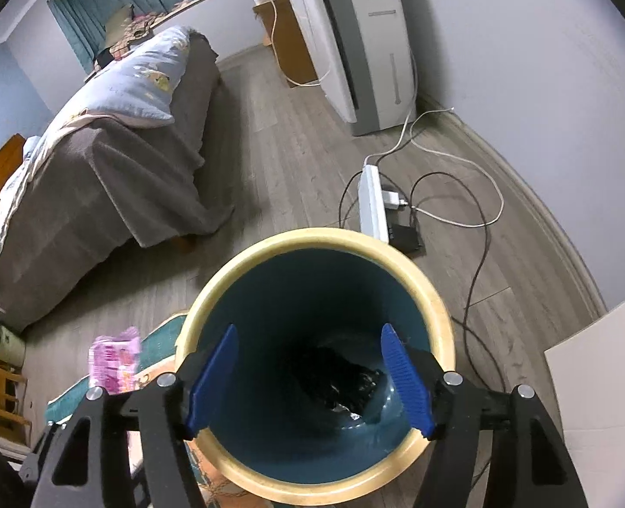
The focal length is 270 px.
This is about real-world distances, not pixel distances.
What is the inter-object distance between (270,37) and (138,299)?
1216 millimetres

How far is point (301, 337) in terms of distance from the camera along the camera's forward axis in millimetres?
408

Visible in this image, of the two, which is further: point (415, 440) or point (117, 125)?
point (117, 125)

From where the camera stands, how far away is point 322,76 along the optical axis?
2.616ft

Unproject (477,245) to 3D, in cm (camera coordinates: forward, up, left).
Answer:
(48.1, 1.9, -34.7)

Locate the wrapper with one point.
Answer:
(114, 362)

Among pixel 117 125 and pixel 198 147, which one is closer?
pixel 117 125

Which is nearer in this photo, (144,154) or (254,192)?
(144,154)

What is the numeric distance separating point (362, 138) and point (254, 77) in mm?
1249

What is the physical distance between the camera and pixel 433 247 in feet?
1.675

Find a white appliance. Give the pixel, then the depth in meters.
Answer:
[356,53], 0.550 meters

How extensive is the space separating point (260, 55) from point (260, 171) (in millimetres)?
1992

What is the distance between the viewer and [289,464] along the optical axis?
19.9 cm

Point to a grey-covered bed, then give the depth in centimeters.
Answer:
(97,186), 44.9 centimeters

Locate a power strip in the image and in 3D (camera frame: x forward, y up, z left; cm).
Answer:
[373, 202], at (52.6, 10.4, -12.5)

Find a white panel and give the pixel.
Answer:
(607,390)

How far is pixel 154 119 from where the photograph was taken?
0.471 metres

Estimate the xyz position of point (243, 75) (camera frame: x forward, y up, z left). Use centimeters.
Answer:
(162.9, 135.3, 51.5)

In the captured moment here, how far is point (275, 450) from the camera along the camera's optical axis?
0.227 metres

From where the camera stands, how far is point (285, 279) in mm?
308

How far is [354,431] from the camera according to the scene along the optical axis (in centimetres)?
32.9

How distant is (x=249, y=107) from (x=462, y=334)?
4.312ft
